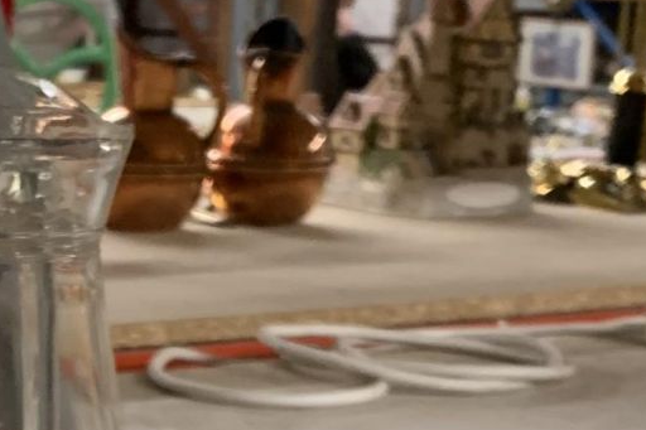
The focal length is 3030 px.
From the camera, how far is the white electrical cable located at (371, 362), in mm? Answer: 1790
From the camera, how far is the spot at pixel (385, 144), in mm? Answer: 2364
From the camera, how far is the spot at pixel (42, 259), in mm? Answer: 1309
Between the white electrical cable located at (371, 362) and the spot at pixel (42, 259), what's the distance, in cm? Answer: 52.5
